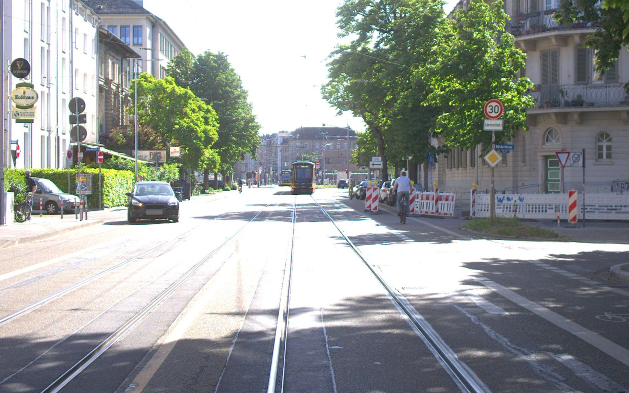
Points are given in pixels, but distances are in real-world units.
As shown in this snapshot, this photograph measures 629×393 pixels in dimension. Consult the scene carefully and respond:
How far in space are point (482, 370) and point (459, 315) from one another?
12.3 ft

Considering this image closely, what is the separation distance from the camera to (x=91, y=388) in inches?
325

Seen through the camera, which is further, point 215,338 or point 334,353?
point 215,338

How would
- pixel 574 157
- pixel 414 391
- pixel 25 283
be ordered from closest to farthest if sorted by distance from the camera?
pixel 414 391
pixel 25 283
pixel 574 157

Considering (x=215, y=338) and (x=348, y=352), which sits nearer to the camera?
(x=348, y=352)

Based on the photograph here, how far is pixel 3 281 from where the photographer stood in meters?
17.0

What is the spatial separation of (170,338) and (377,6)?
49.4 m

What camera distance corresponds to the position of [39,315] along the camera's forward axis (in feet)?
41.4

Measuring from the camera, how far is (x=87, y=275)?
59.0 feet

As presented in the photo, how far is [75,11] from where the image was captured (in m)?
74.9

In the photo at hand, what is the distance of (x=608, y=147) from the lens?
158ft

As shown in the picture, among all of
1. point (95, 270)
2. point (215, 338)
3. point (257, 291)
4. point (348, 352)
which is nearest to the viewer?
point (348, 352)

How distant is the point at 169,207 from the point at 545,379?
31709 millimetres

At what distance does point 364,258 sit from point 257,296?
7.17 m

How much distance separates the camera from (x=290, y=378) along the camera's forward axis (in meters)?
8.82

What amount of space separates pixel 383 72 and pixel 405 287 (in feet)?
137

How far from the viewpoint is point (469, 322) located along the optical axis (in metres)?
12.1

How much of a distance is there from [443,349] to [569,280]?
819 cm

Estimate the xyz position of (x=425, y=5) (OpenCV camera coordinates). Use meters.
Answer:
(5.72, -9.38, 56.69)

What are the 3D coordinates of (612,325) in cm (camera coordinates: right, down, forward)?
(321, 141, 1202)

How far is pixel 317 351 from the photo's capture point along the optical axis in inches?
398

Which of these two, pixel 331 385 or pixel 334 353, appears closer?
pixel 331 385

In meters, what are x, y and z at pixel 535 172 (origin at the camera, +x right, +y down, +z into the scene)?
(10.31, -0.91, 51.87)
